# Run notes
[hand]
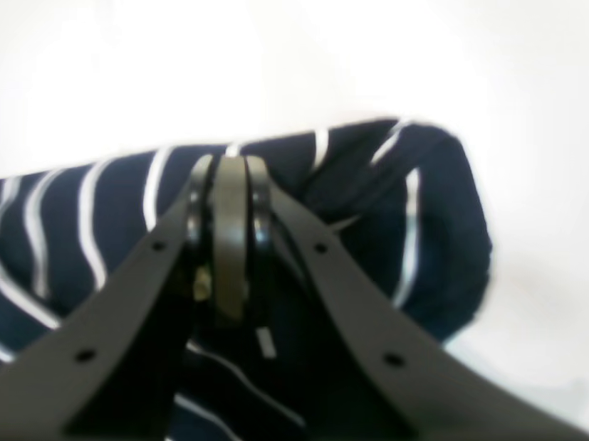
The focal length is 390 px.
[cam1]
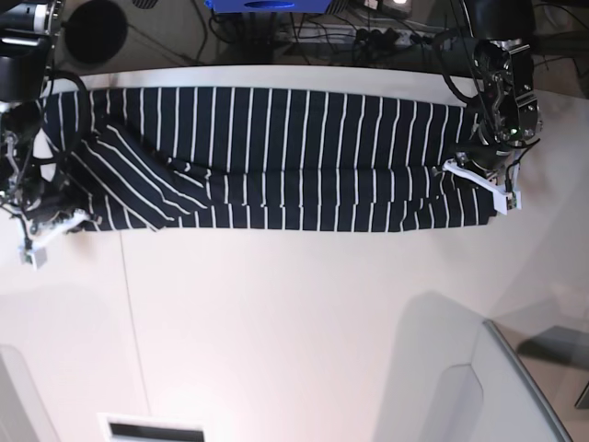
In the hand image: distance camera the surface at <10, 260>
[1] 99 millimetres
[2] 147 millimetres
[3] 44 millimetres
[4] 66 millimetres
2
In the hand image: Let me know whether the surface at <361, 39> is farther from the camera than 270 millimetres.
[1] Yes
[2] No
2
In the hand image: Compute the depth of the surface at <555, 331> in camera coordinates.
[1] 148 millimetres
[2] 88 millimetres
1
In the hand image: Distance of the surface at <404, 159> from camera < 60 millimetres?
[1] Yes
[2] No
2
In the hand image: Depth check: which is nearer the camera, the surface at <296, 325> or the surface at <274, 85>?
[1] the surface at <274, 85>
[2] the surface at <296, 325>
2
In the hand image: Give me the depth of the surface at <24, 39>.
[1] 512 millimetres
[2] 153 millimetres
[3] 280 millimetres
2
